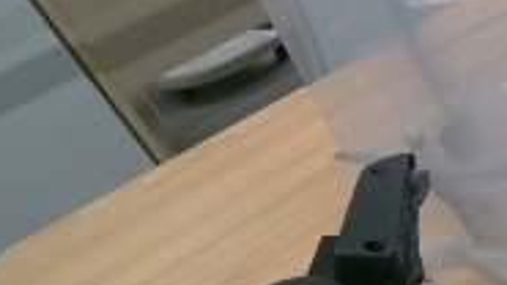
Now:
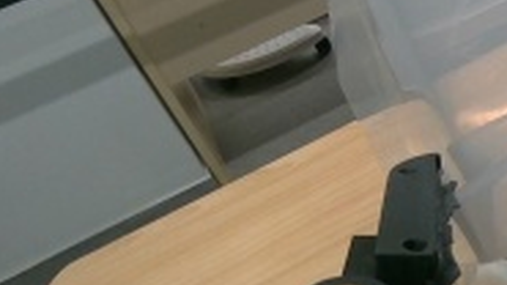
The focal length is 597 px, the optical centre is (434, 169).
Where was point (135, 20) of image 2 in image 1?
[83, 28]
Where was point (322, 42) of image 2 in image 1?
[279, 47]
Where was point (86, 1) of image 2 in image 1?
[29, 10]
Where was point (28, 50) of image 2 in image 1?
out of view
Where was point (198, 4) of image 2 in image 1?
[147, 8]
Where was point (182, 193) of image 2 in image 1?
hidden
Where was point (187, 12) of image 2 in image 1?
[137, 17]
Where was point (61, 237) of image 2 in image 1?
hidden
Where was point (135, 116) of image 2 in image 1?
[89, 126]
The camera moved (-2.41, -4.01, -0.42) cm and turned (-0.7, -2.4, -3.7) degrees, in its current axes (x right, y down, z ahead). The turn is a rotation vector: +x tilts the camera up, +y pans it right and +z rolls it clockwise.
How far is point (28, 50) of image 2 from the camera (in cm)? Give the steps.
Match in image 1: out of view, so can't triangulate
Estimated depth: about 123.6 cm
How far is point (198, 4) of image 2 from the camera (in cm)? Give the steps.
Match in image 1: (147, 8)
Lens distortion: small
With the camera's turn undone = (147, 8) rotated by (0.7, 2.4, 3.7) degrees = (187, -14)
Shift in y = -14 - 4 = -18 px
Pixels from centre = -14 - 169 = -183 px
Depth = (focal length * move down - pixels from centre * move ahead) / shift = (597 * (-4.01) - (-183) * (-0.42)) / (-18) = (-2393.97 - 76.86) / (-18) = -2470.83 / (-18) = 137.3 cm
